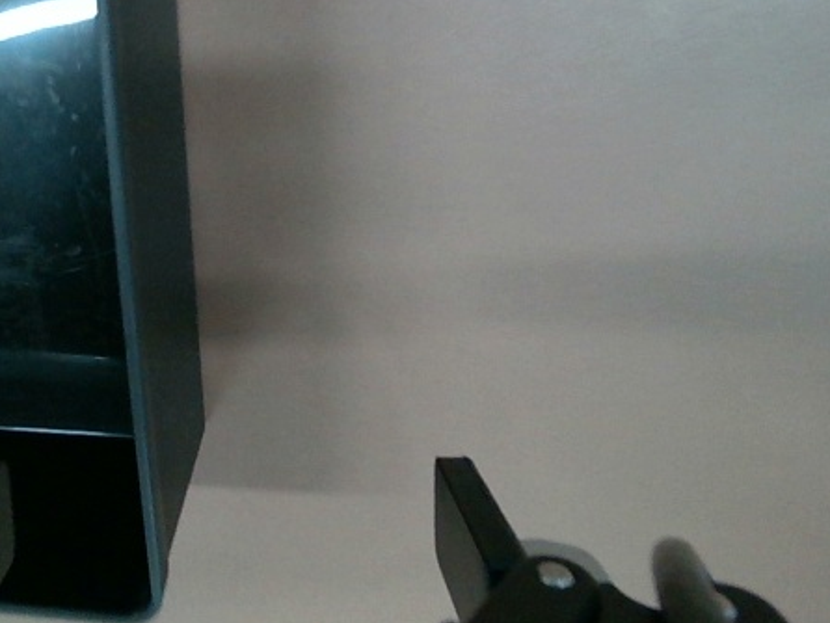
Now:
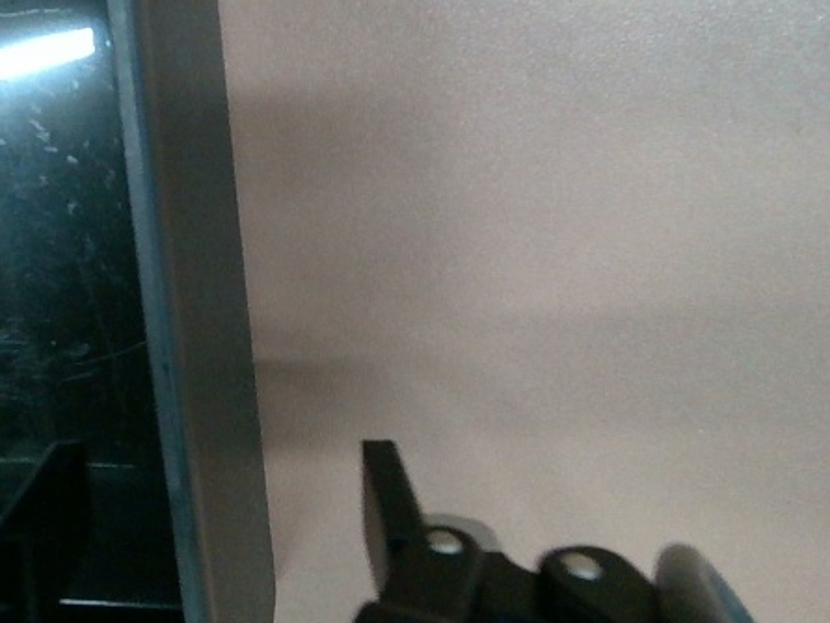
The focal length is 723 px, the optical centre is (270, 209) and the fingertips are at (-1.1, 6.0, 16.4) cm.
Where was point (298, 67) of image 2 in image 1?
[233, 57]
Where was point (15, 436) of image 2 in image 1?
[26, 310]
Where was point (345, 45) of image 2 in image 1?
[265, 45]
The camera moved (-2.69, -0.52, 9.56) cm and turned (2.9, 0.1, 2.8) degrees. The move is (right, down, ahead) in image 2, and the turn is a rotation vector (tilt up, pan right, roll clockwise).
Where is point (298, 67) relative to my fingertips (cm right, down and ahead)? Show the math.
Match in image 1: (233, 57)
Lens distortion: small
Corrected for the turn = (233, 57) rotated by (-2.9, -0.1, -2.8) degrees = (226, 97)
Disparity in x = 226 − 298 = -72 px
Pixels from centre = 226 − 270 = -44 px
Depth = (focal length × move right − pixels from centre × move ahead) / disparity = (723 × (-2.69) − (-44) × 9.56) / (-72) = (-1944.87 − (-420.64)) / (-72) = -1524.23 / (-72) = 21.2 cm
Right of the camera = (x − centre x) × depth / focal length = (298 − 270) × 21.2 / 723 = 0.8 cm
Down from the camera = (y − centre y) × depth / focal length = (67 − 209) × 21.2 / 723 = -4.2 cm
From the fingertips = (right, down, depth) − fingertips = (0.8, -4.2, 21.2) − (-1.1, 6.0, 16.4) = (1.9, -10.2, 4.8) cm
Is that point where the fingertips would close? no
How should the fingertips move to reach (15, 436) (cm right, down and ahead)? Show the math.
Match in image 1: (26, 310)
Lens distortion: small
Corrected for the turn = (26, 310) rotated by (-2.9, -0.1, -2.8) degrees = (29, 360)
Disparity in y = 360 − 436 = -76 px
Pixels from centre = 360 − 209 = 151 px
Depth = (focal length × move down − pixels from centre × move ahead) / disparity = (723 × (-0.52) − 151 × 9.56) / (-76) = (-375.96 − 1443.56) / (-76) = -1819.52 / (-76) = 23.9 cm
Right of the camera = (x − centre x) × depth / focal length = (15 − 270) × 23.9 / 723 = -8.4 cm
Down from the camera = (y − centre y) × depth / focal length = (436 − 209) × 23.9 / 723 = 7.5 cm
From the fingertips = (right, down, depth) − fingertips = (-8.4, 7.5, 23.9) − (-1.1, 6.0, 16.4) = (-7.3, 1.5, 7.5) cm
Is that point where the fingertips would close? no
